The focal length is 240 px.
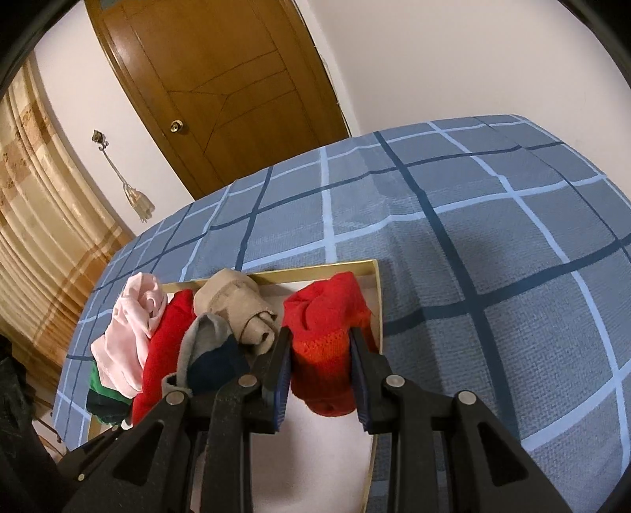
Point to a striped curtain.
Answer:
(36, 220)

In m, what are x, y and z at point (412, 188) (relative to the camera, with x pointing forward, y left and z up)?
(0.236, -0.101, 0.090)

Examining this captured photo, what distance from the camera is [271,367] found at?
0.275 feet

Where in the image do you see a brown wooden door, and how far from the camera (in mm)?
(220, 79), 780 mm

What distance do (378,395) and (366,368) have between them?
0.012 meters

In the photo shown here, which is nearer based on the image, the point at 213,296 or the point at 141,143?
the point at 213,296

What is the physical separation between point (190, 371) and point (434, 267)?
17.3 centimetres

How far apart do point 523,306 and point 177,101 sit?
1.300 meters

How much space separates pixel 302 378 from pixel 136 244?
1.985ft

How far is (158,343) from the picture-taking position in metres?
0.155

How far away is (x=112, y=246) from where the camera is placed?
0.927 m

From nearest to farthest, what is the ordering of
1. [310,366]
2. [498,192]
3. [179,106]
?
[310,366]
[498,192]
[179,106]

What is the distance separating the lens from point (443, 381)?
115 mm

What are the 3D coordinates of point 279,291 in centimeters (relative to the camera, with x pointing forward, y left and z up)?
(18.9, 3.1, -1.5)

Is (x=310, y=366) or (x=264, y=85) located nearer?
(x=310, y=366)

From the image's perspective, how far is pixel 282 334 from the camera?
0.334ft

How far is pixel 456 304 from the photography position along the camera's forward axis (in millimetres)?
142

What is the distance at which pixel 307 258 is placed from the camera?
220 millimetres

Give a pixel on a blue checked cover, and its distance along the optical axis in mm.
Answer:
[493, 244], 157 mm

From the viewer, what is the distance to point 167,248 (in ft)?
1.197
